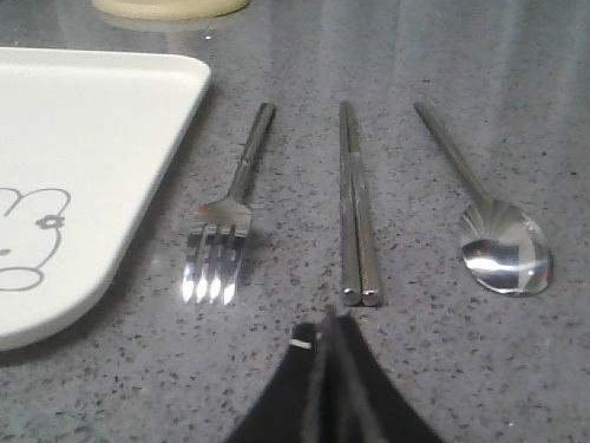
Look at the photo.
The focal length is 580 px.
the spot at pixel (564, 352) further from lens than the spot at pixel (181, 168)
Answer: No
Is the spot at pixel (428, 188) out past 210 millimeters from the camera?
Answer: Yes
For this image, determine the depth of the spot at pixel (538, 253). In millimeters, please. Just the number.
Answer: 238
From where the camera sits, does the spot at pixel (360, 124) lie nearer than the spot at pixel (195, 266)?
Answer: No
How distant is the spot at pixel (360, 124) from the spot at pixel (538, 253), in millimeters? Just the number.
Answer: 141
